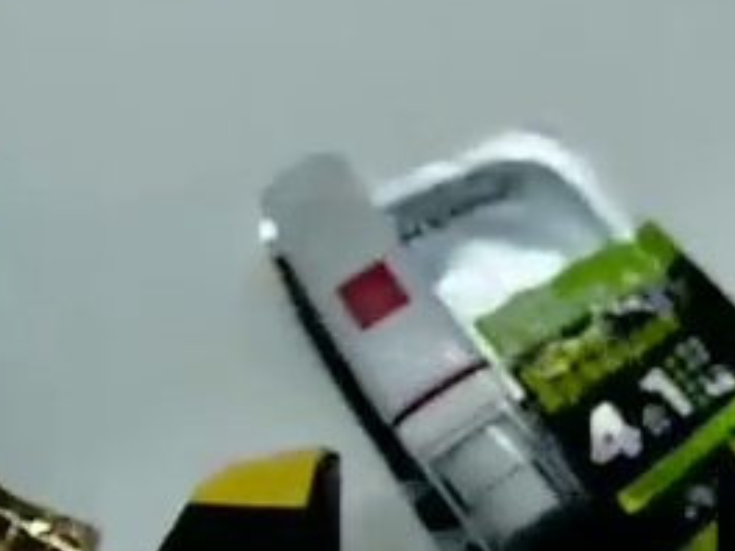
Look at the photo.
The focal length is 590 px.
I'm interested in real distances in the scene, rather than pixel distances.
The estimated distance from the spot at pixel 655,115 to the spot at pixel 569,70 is 4.4 centimetres.
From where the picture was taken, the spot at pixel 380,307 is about 14.2 centimetres away.
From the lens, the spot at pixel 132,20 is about 29.9 centimetres away.
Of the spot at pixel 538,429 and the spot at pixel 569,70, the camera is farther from the spot at pixel 569,70.
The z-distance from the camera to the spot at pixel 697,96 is 22.3 centimetres.
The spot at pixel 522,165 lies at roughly 20.5 centimetres from the camera.
